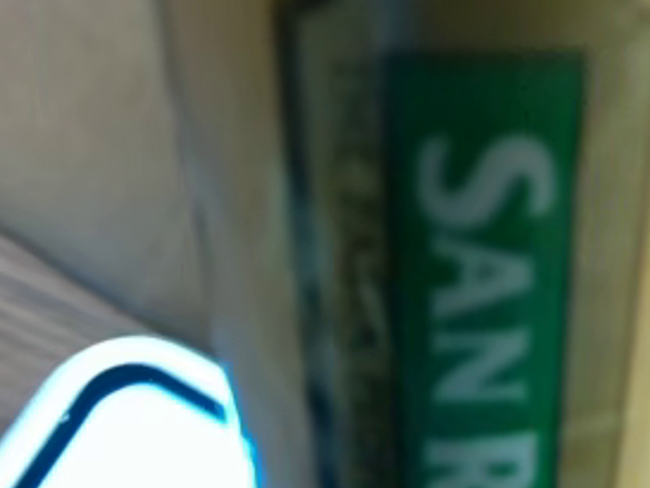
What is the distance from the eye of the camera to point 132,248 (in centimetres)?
31.6

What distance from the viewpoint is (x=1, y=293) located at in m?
0.306

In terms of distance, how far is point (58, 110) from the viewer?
0.285 metres

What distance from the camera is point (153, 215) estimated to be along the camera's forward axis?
0.977 feet

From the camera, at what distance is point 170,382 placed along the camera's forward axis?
0.214 m

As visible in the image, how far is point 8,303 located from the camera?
306 millimetres

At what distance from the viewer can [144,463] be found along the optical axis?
20.7 centimetres

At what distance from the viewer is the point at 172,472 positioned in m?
0.208

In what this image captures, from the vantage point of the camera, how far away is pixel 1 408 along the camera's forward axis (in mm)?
285

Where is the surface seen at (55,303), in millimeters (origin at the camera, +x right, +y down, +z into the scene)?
(-97, 22, 313)
